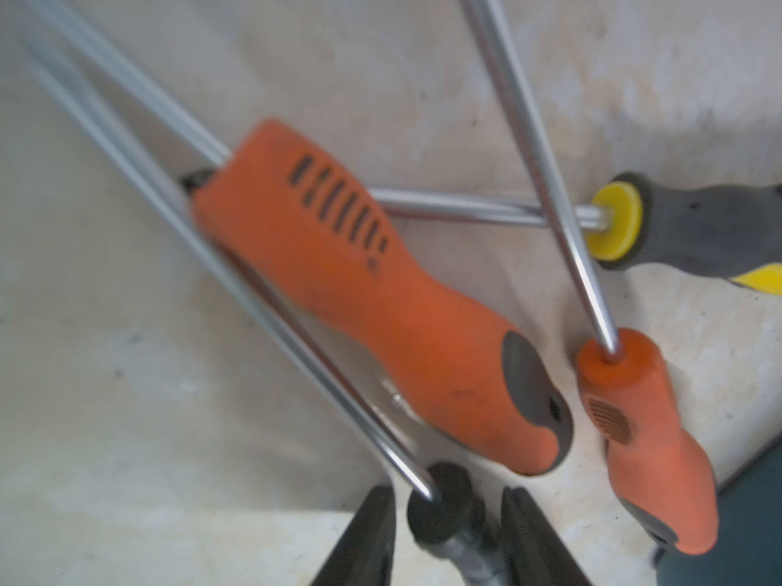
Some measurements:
You point straight at the large orange-handled screwdriver seen at 660,465 after moving 5.9 centimeters to the right and 1.4 centimeters up.
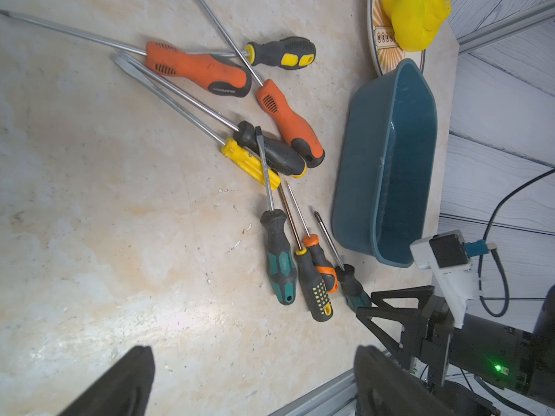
You point straight at the teal storage box seen at 376,162 after moving 15.5 centimeters to the right and 1.9 centimeters up.
